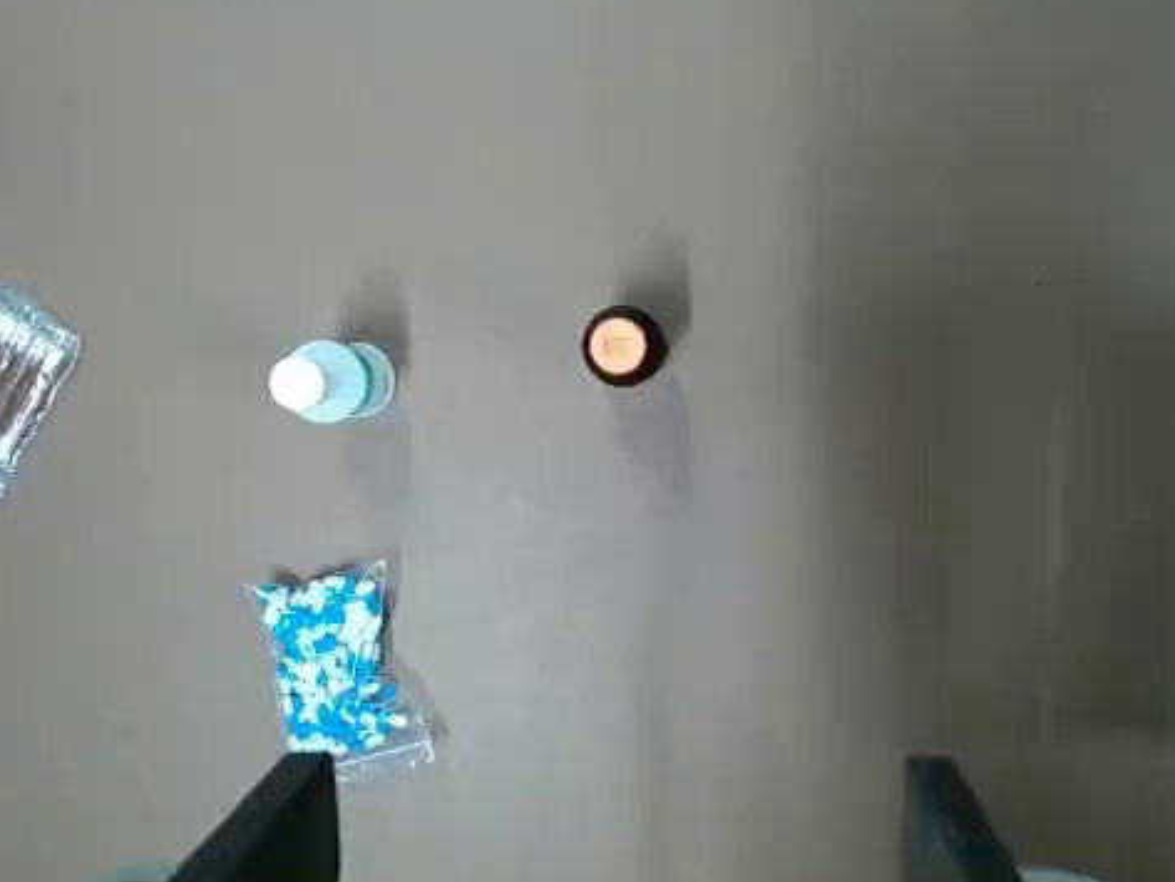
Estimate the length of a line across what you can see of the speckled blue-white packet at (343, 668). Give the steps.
Actual size ≈ 13.6 cm
Edges: (320, 577), (370, 774)
Apparent size = sqrt((370 - 320)^2 + (774 - 577)^2) = 203 px
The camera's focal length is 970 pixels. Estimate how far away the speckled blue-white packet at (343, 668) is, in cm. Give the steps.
Distance from the camera = focal length * actual size / apparent size = 970 * 13.6 / 203 = 65.0 cm
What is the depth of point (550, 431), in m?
0.605
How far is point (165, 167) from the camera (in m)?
0.595
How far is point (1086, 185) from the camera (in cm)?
58.2
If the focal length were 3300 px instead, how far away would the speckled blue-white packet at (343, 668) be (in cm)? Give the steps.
Distance from the camera = focal length * actual size / apparent size = 3300 * 13.6 / 203 = 221.1 cm
